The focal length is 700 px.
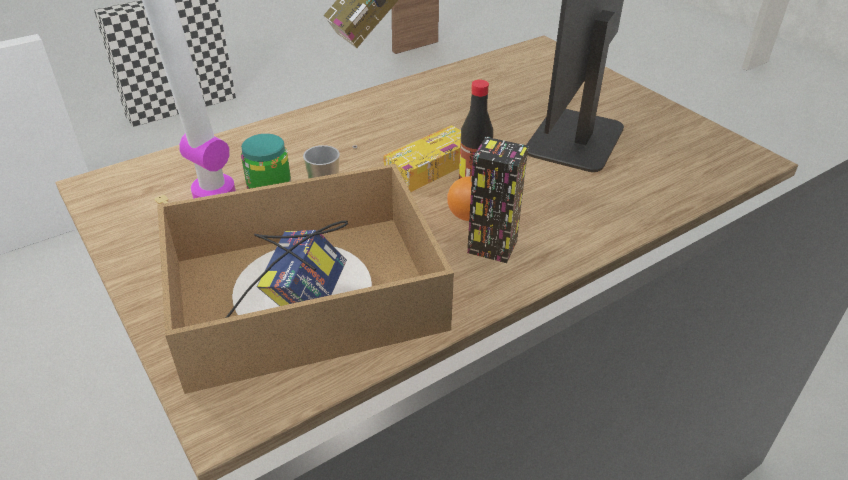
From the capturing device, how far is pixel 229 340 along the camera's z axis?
95.5cm

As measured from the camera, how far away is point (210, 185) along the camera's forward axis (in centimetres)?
130.4

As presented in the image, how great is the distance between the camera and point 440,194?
4.484 feet

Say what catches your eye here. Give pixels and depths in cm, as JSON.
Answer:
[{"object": "jar", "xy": [265, 161], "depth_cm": 123.9}, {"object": "monitor", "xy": [568, 75], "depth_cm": 126.6}]

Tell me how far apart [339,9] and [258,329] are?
77.7 centimetres

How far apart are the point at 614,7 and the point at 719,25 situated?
306.6cm

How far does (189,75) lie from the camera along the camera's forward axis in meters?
1.163

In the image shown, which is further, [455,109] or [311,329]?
[455,109]

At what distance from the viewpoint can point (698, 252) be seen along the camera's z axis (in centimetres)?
90.7

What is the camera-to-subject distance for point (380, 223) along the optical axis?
1290 mm

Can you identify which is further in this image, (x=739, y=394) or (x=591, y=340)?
(x=739, y=394)

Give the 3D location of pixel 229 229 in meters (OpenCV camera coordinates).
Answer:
(-0.331, -0.018, 1.196)

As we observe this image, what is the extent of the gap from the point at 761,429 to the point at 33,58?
7.647 ft

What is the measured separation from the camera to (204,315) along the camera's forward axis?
110.5cm

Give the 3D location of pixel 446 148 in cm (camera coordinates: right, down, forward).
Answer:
(4.5, -18.2, 140.0)

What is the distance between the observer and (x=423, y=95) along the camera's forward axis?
5.508ft

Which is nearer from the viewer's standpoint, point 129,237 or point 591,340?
point 591,340

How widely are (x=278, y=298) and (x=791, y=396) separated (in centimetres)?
125.4
